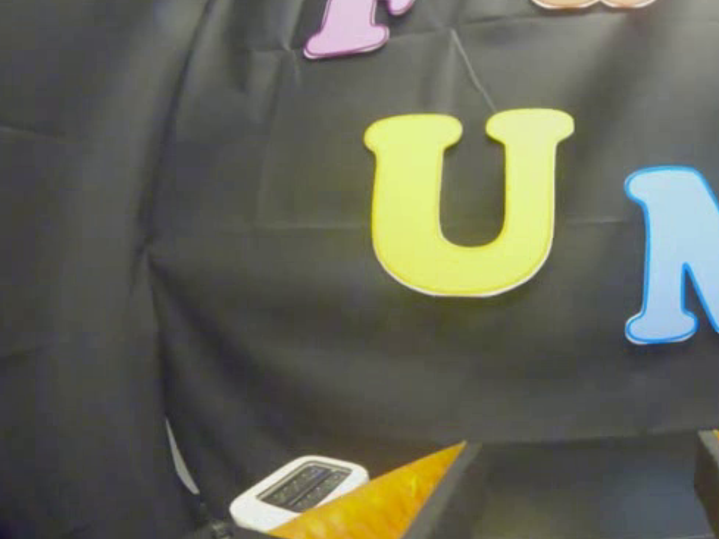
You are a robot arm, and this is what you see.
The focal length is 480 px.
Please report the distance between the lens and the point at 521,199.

69.0 cm

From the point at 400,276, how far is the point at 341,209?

17.3 cm

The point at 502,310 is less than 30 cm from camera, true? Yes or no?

no

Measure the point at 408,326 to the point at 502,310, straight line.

16.1 cm

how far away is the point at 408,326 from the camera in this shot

77.6 cm

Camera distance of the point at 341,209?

82.9 cm

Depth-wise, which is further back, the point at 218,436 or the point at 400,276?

the point at 218,436

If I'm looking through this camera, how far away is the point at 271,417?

91.9 cm

